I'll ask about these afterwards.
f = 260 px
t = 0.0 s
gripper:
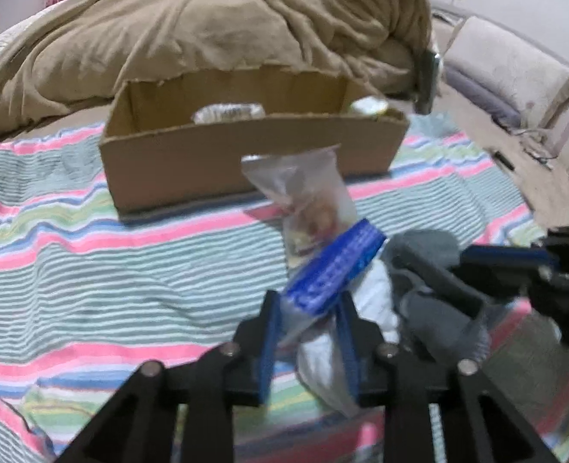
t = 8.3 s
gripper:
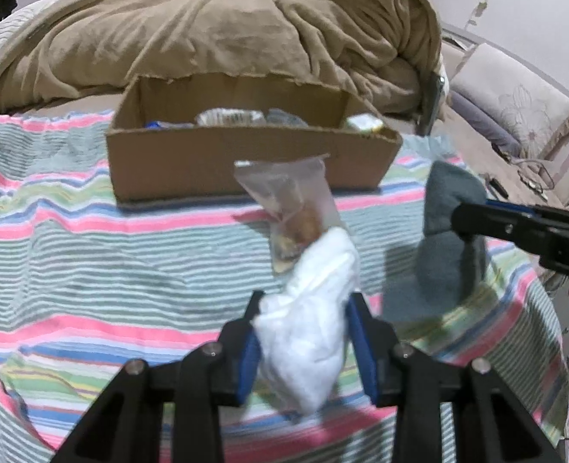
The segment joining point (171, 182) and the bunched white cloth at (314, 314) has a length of 14.8 cm.
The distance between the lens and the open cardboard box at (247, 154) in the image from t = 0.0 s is 17.9 cm.
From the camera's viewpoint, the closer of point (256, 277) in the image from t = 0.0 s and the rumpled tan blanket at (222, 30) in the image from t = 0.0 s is point (256, 277) in the image from t = 0.0 s.
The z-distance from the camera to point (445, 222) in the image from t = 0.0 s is 22.0 cm.
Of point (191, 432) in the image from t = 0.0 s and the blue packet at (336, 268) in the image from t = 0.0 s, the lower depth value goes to point (191, 432) in the image from t = 0.0 s.
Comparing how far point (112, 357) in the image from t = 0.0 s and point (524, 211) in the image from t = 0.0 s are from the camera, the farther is point (524, 211) in the image from t = 0.0 s.
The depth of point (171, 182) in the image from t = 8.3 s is 18.9 cm.
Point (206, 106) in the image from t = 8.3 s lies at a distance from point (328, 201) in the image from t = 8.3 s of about 17.9 cm.
